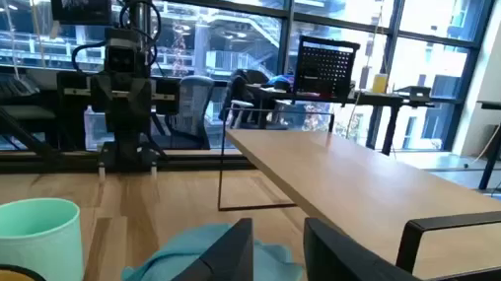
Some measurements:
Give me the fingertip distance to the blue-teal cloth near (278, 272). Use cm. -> Something like 28.0 cm.
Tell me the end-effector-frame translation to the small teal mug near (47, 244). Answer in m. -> Go 0.199 m to the left, 0.103 m down and 0.155 m forward.
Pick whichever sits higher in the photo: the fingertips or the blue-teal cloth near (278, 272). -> The fingertips are higher in the photo.
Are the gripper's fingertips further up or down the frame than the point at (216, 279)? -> In the frame, the gripper's fingertips appear further up.
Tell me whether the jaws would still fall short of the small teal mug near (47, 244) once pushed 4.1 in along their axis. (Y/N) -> Y
